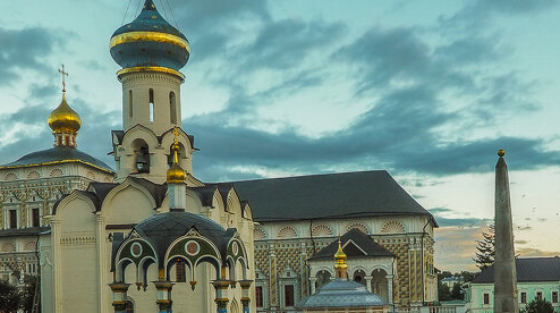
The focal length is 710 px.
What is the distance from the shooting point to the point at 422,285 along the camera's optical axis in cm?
5326

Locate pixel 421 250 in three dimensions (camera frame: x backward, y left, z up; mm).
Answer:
(-53918, -10901, -7248)

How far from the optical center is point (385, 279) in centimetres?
5335

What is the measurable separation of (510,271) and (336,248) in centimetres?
3861

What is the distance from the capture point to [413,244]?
2129 inches

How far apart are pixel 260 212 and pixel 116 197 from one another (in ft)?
77.9

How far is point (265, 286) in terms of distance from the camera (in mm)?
57530

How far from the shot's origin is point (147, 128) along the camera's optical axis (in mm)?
38906

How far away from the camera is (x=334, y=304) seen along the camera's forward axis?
150 feet

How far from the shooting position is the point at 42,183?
200 ft

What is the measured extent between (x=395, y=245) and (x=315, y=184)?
30.8 ft

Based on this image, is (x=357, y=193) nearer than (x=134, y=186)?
No

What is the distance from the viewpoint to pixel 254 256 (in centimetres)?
5580

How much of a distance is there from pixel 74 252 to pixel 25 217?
86.7 feet

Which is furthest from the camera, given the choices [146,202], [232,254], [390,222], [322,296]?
[390,222]

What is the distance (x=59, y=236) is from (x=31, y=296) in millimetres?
12964

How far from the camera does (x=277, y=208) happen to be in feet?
194

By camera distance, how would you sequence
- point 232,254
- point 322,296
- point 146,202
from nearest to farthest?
point 232,254 < point 146,202 < point 322,296

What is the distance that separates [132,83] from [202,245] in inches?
854

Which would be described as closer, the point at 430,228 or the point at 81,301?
the point at 81,301

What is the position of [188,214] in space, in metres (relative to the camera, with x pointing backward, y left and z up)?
(-20.82, 2.62, -1.73)

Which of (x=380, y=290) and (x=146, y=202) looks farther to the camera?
(x=380, y=290)

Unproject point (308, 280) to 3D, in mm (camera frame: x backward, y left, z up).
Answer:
(-54867, -2302, -9711)
